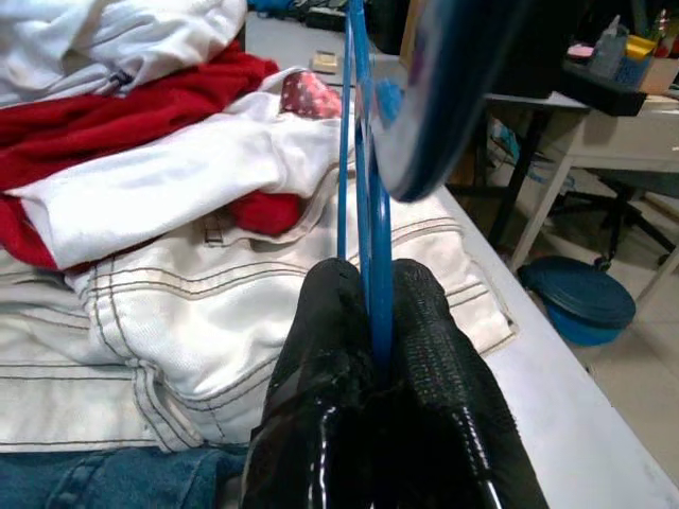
The nearer to the camera, of the point at (x=220, y=199) and the point at (x=379, y=252), is the point at (x=379, y=252).
distance from the point at (x=106, y=253) to the point at (x=608, y=300) is roughly 1094 mm
The estimated depth of the point at (x=210, y=94) from the camera is 262 mm.
Measured from the camera, the point at (x=608, y=300) is 991 mm away.
A string stretched from the point at (x=379, y=252) to the point at (x=210, y=94) would measure 234 mm.
